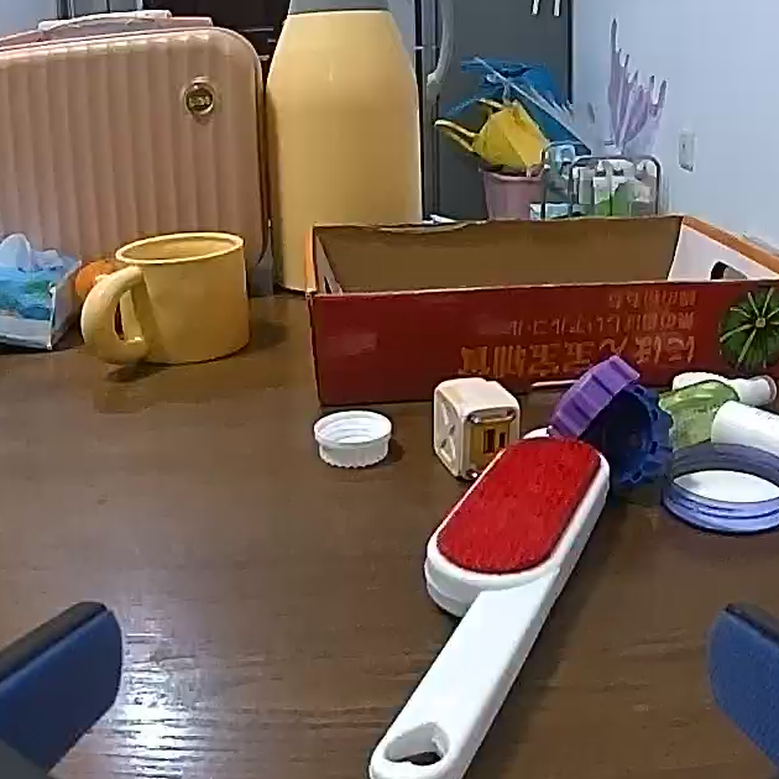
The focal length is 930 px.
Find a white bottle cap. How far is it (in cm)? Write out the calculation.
Location: (354, 440)
Edges: (314, 439), (390, 439)
Size in the image = 390 - 314 = 76 px
Actual size ≈ 4.0 cm
Distance = focal length × actual size / size in the image = 930 × 4.0 / 76 = 48.9 cm
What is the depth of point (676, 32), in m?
2.168
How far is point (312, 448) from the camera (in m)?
0.512
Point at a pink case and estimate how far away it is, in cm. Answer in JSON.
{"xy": [93, 132], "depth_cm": 74.2}
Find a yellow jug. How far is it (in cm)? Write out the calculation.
Location: (348, 115)
Edges: (267, 116), (419, 116)
Size in the image = 419 - 267 = 152 px
Actual size ≈ 13.5 cm
Distance = focal length × actual size / size in the image = 930 × 13.5 / 152 = 82.6 cm
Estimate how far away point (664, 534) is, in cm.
41.4
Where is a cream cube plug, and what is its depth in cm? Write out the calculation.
Location: (475, 427)
Edges: (434, 451), (502, 387)
Size in the image = √((502 - 434)² + (451 - 387)²) = 93 px
Actual size ≈ 5.0 cm
Distance = focal length × actual size / size in the image = 930 × 5.0 / 93 = 50.0 cm
